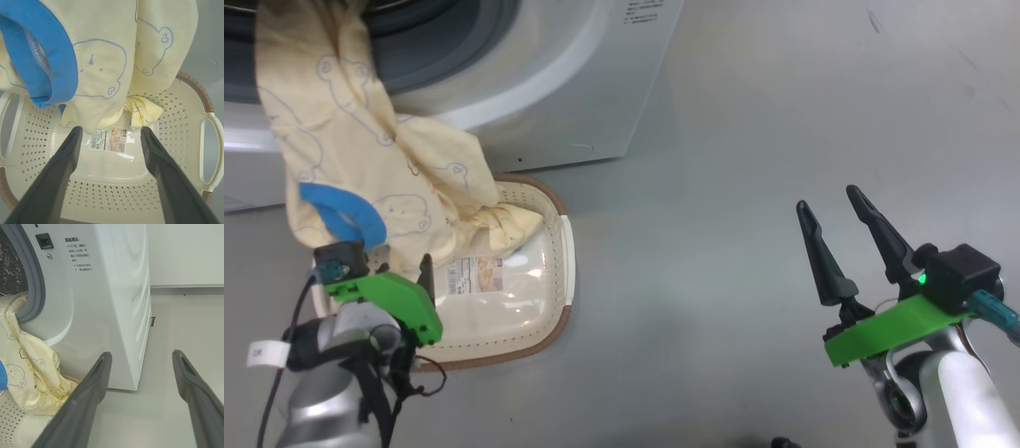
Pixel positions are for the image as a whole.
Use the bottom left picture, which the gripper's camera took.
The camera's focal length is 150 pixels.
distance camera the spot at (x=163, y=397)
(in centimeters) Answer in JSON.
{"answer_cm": 49.6}

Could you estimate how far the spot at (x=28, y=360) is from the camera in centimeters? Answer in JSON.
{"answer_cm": 44.8}

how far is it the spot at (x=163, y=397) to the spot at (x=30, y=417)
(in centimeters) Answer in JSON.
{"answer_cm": 46.4}

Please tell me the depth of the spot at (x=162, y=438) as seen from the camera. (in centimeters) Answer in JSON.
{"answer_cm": 41.5}

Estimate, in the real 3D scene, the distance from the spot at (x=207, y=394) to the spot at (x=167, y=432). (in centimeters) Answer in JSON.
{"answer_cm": 45.6}

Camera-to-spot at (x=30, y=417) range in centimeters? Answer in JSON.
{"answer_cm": 58.7}

